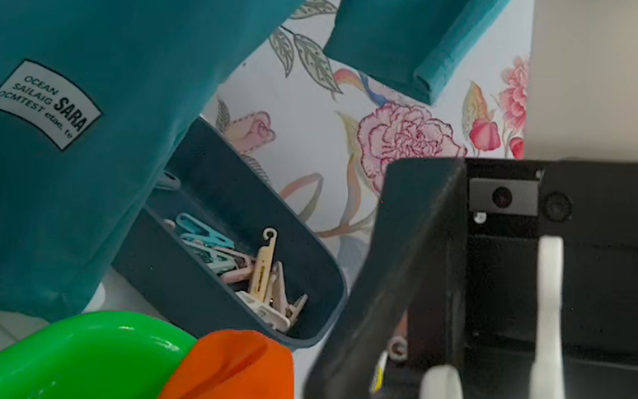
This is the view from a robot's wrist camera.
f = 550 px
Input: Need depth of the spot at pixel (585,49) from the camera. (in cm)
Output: Looks like 12.1 centimetres.
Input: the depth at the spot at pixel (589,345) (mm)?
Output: 120 millimetres or so.
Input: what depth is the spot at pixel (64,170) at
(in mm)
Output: I'd estimate 371 millimetres.
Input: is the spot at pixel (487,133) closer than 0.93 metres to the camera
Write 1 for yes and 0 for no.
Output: 1
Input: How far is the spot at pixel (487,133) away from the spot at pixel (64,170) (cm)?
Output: Estimated: 48.9 centimetres.
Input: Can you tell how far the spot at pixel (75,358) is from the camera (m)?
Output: I'd estimate 0.315 metres.
